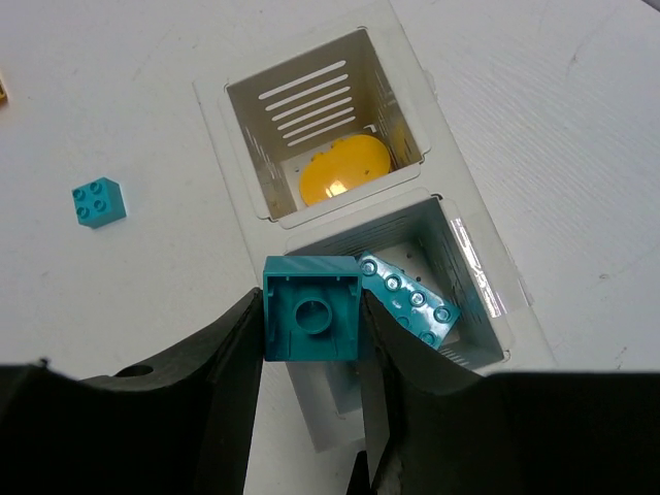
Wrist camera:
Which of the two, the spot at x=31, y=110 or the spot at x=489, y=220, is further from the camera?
The spot at x=31, y=110
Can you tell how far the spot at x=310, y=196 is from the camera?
26.3 cm
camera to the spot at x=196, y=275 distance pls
32.9 cm
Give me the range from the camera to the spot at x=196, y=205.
33.8 cm
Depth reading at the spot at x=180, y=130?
35.0 cm
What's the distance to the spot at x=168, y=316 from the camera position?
32.8 cm
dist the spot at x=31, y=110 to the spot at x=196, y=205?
20.0 cm
